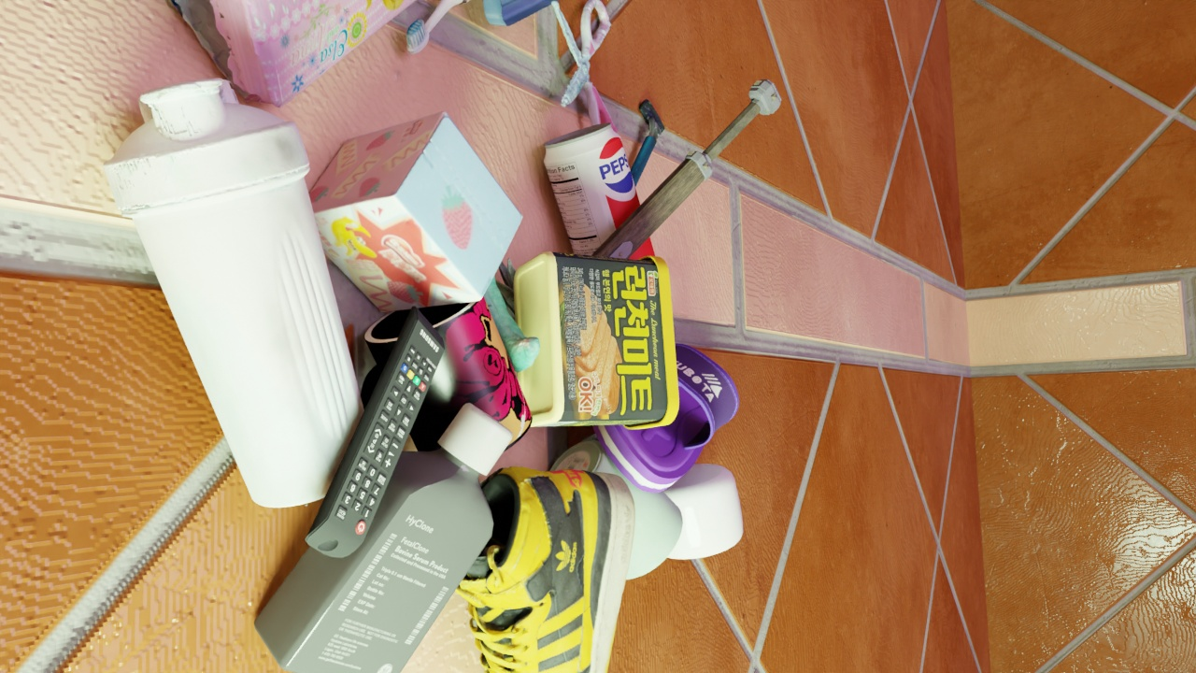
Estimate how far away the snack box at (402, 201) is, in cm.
55.1
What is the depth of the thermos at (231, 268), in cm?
45.9
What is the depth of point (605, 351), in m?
0.61
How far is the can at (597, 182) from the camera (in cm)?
76.2
